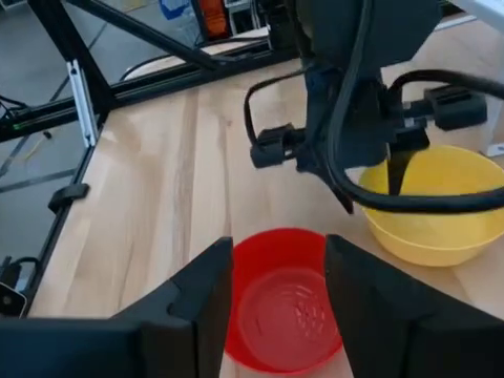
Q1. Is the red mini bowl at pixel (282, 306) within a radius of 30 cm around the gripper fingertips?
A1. yes

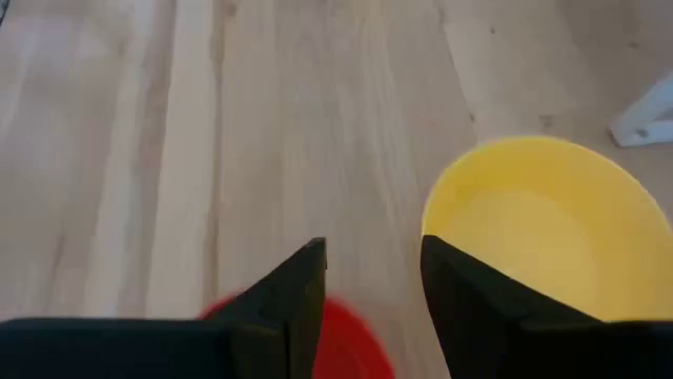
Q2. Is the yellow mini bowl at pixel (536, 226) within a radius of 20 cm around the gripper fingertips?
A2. yes

